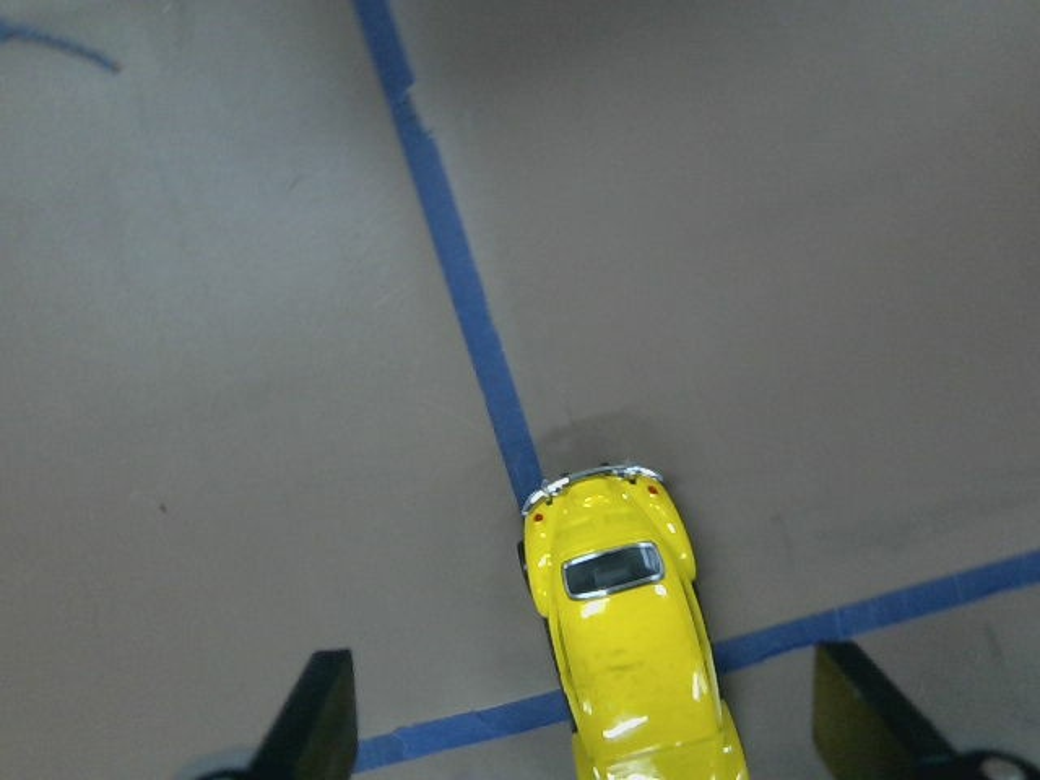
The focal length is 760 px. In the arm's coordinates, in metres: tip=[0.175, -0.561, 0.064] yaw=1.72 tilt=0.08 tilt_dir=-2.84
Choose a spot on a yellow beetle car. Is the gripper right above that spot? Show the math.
Yellow beetle car: pixel (608, 564)
Spot straight below the gripper: (570, 603)
Gap right in the image ≈ 0.011 m
Gap up in the image ≈ 0.010 m
Image right, in the arm's axes = (cos(yaw), sin(yaw)) = (cos(1.72), sin(1.72)) = (-0.149, 0.989)
Image up, in the arm's axes = (-sin(yaw), cos(yaw)) = (-0.989, -0.149)
Move = gap right · image right + gap up · image up = 0.011 · (-0.149, 0.989) + 0.010 · (-0.989, -0.149) = (-0.012, 0.009) m
New position = tip + move = (0.175, -0.561) + (-0.012, 0.009) = (0.163, -0.552) m
Length of the move = √((-0.012)² + 0.009²) = 0.015 m
Lined up (within 0.02 m)? 0.015 < 0.02, so yes
